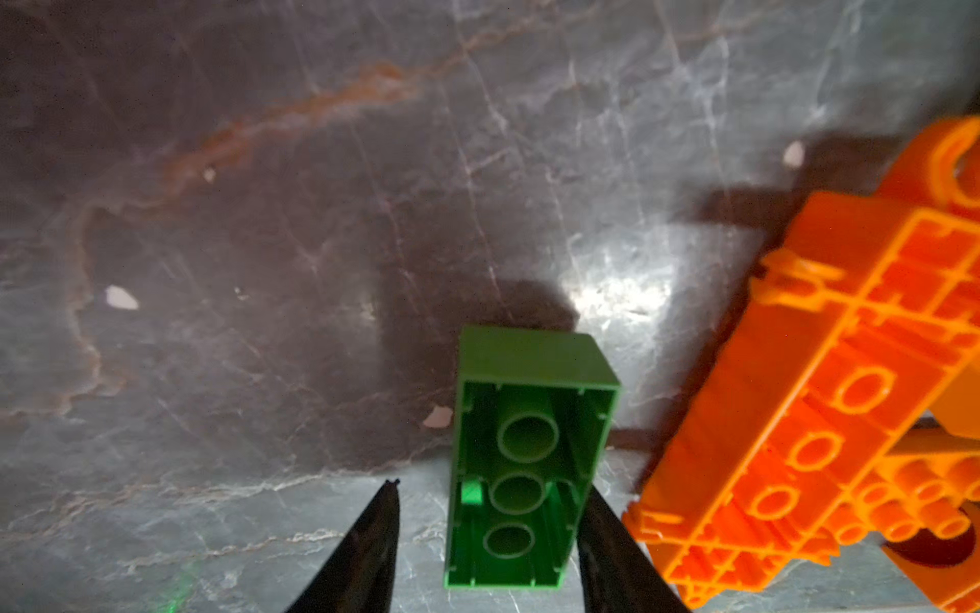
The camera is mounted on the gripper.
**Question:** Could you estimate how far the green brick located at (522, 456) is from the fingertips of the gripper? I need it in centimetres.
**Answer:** 3.0

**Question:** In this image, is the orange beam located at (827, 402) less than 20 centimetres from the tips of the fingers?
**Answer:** yes

